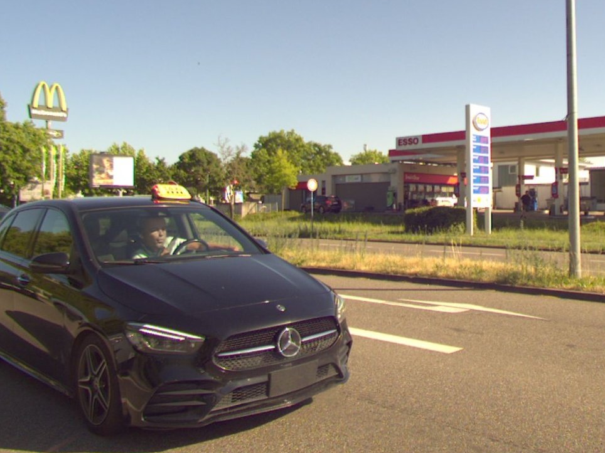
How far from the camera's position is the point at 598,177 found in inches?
2276

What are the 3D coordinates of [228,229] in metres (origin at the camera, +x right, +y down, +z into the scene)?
(-0.65, 0.02, 5.88)

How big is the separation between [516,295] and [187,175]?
231 feet

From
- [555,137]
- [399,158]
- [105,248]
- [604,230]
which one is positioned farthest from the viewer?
[399,158]

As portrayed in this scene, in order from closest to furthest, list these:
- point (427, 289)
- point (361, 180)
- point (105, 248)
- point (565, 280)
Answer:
point (105, 248) < point (565, 280) < point (427, 289) < point (361, 180)

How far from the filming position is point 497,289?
9587 millimetres

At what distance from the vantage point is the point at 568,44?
30.0 ft

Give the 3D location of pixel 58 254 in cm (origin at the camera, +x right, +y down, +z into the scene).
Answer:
(-197, 21, 555)

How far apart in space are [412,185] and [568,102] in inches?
1853

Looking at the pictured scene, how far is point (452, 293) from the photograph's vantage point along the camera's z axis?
9636 mm

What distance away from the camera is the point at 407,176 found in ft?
180

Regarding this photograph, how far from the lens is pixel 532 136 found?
36475mm

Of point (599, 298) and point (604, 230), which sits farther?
point (604, 230)

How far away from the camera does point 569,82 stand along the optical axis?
916 centimetres

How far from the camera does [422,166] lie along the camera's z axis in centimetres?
5582

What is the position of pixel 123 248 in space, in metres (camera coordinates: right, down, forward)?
(-1.85, 0.21, 7.06)

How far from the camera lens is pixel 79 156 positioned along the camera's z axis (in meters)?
81.7

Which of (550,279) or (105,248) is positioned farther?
(550,279)

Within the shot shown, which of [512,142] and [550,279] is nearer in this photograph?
[550,279]

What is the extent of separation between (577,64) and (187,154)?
69095mm

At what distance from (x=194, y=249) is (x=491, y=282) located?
5529 millimetres

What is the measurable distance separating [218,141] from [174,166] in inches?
1144

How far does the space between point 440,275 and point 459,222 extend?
2171 centimetres
